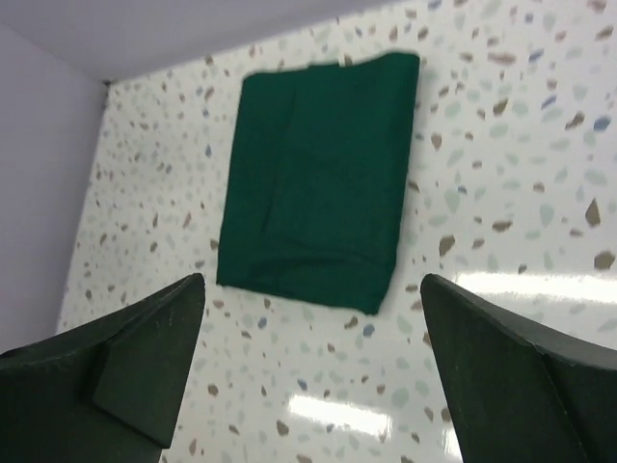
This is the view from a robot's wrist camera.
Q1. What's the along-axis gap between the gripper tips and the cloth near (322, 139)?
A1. approx. 31.2 centimetres

